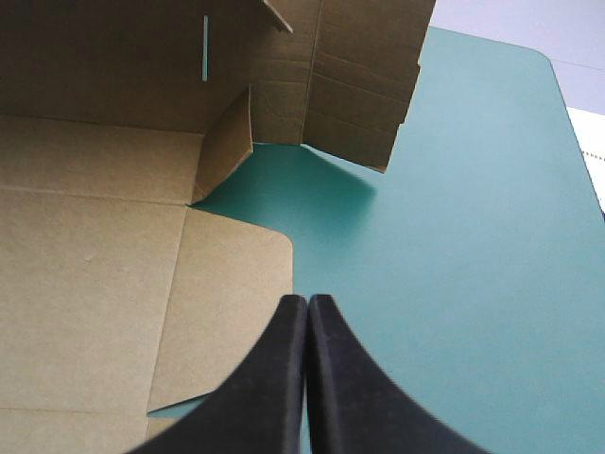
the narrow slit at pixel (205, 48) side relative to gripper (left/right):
Left
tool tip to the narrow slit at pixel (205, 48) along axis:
0.281 meters
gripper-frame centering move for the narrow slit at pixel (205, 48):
Left: 0.077 meters and up: 0.058 meters
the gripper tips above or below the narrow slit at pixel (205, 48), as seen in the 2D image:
Below
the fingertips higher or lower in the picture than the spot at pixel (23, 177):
Lower
